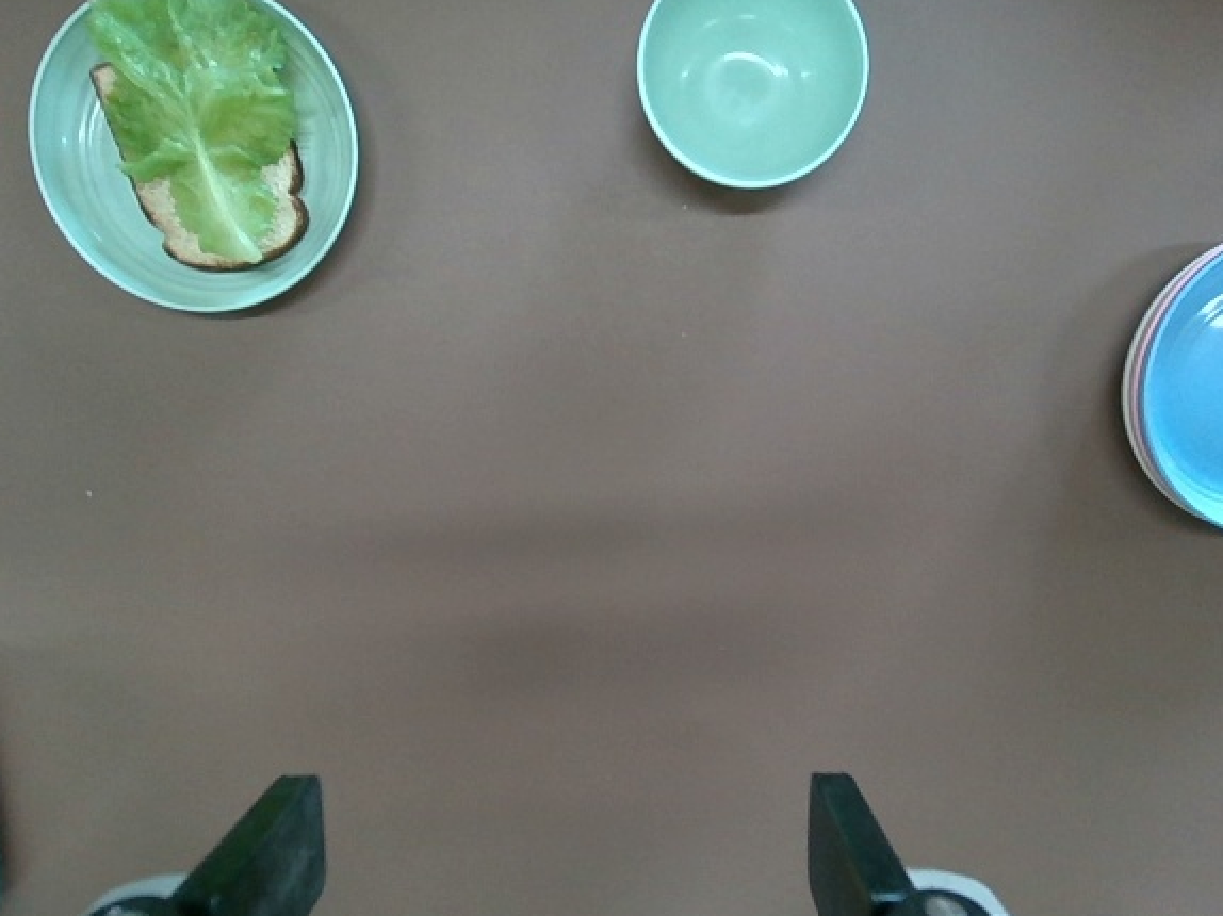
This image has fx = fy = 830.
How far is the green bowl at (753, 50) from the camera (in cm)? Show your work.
True size ~ 13.3 cm
Edges: (638, 73), (868, 73)
Size in the image = 868 - 638 = 230 px
Distance from the camera = focal length * true size / size in the image = 830 * 13.3 / 230 = 48.0 cm
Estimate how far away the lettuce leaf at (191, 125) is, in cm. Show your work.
True size ~ 11.2 cm
Edges: (117, 140), (292, 105)
Size in the image = sqrt((292 - 117)**2 + (140 - 105)**2) = 178 px
Distance from the camera = focal length * true size / size in the image = 830 * 11.2 / 178 = 52.2 cm
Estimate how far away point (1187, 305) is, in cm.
54.1
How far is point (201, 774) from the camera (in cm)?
59.3
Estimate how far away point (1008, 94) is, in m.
0.529
